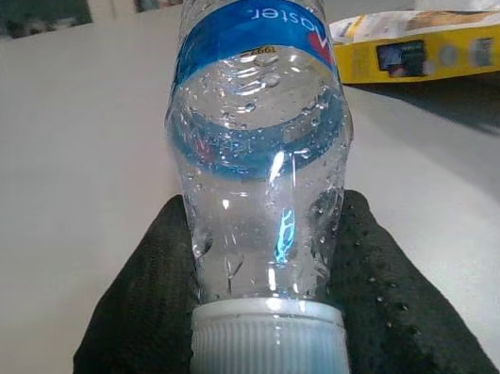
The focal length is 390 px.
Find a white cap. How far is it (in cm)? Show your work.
Location: (267, 352)
Edges: (193, 352), (346, 352)
Span in pixels = 346 − 193 = 153 px
Physical span ≈ 2.5 cm
Distance from the camera = focal length × physical span / span in pixels = 390 × 2.5 / 153 = 6.4 cm
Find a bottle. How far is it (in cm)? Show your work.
Location: (258, 123)
Edges: (181, 183), (342, 183)
Span in pixels = 342 − 181 = 161 px
Physical span ≈ 3.5 cm
Distance from the camera = focal length × physical span / span in pixels = 390 × 3.5 / 161 = 8.5 cm
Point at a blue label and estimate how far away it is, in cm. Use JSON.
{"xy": [248, 24], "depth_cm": 9.2}
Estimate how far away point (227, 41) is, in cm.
9.1
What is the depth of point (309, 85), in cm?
8.8
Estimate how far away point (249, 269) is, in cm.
7.0
